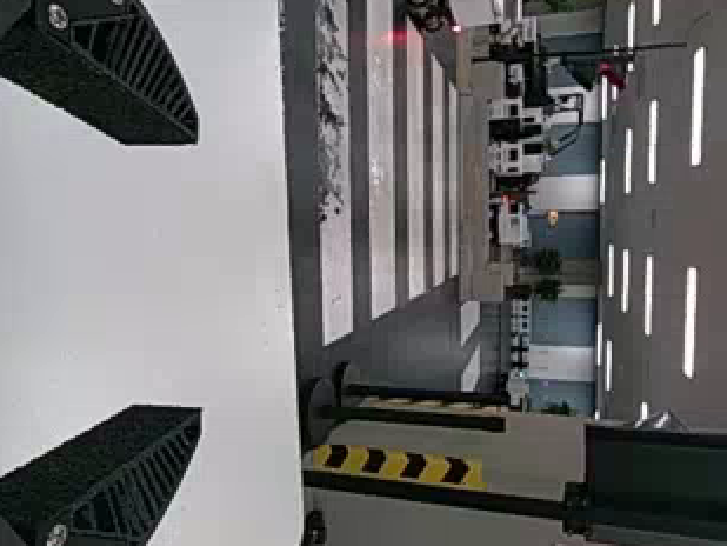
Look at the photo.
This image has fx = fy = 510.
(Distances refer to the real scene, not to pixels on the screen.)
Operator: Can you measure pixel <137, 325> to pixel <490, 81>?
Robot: about 6.67 m
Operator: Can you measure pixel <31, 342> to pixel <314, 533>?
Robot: about 2.27 m
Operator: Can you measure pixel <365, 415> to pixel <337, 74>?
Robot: about 1.72 m
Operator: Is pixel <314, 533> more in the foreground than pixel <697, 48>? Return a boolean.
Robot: true
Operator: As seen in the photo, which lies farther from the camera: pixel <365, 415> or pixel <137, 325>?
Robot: pixel <365, 415>
